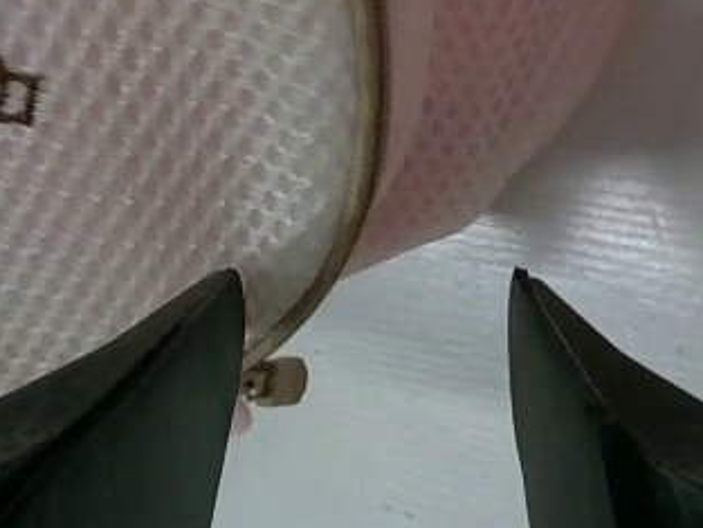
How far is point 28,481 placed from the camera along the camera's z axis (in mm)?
72

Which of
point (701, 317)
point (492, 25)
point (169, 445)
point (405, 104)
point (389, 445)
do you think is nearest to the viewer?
point (169, 445)

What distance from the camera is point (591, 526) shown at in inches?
3.24

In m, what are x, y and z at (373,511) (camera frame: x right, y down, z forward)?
(0.007, 0.073, 0.270)

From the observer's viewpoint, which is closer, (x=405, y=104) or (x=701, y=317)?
(x=405, y=104)

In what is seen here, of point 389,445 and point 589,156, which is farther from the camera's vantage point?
point 389,445

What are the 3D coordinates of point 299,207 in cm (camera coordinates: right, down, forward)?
(-0.8, -0.9, 13.8)

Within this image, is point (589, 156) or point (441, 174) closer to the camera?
point (441, 174)

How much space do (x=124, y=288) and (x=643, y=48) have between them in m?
0.118

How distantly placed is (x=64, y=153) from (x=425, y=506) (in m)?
0.162

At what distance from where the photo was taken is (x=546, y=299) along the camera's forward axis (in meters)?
0.128

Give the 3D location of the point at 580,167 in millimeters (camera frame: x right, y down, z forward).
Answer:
(53, -22, 201)

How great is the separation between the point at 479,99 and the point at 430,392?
4.18 inches

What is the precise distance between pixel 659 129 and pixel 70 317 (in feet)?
0.410

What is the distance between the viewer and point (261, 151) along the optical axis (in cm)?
13.4

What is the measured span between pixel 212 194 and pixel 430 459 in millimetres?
136

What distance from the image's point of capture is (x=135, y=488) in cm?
9.6

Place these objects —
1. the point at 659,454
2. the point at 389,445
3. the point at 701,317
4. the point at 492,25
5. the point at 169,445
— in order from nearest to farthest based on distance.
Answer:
the point at 659,454
the point at 169,445
the point at 492,25
the point at 701,317
the point at 389,445

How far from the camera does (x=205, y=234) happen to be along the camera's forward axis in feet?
0.477

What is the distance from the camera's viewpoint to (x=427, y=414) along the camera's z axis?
0.813 ft

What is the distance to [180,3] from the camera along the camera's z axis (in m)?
0.122

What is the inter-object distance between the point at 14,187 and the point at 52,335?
0.030m

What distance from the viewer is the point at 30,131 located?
0.440ft
